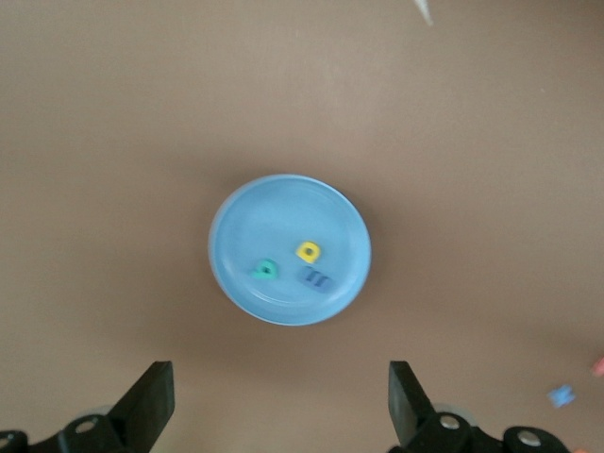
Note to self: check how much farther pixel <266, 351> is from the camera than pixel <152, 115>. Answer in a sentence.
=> That's about 8.9 centimetres.
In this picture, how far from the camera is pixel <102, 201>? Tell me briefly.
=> Roughly 46.6 centimetres from the viewpoint.
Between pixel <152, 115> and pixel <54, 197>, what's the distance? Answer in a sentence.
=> That's roughly 17.3 centimetres.
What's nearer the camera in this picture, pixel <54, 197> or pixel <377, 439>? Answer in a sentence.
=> Pretty sure it's pixel <54, 197>.
